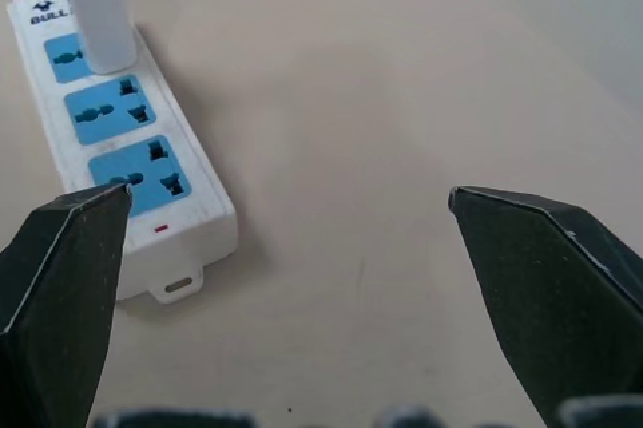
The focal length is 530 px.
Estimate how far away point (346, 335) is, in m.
0.195
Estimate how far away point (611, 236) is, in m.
0.070
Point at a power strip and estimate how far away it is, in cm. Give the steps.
Pixel: (116, 129)
Edges: (58, 168), (179, 109)
Size in pixels = √((179 − 58)² + (168 − 109)²) = 135 px
Actual size ≈ 5.5 cm
Distance from the camera = focal length × actual size ÷ size in pixels = 530 × 5.5 ÷ 135 = 21.6 cm
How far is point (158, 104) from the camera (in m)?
0.228
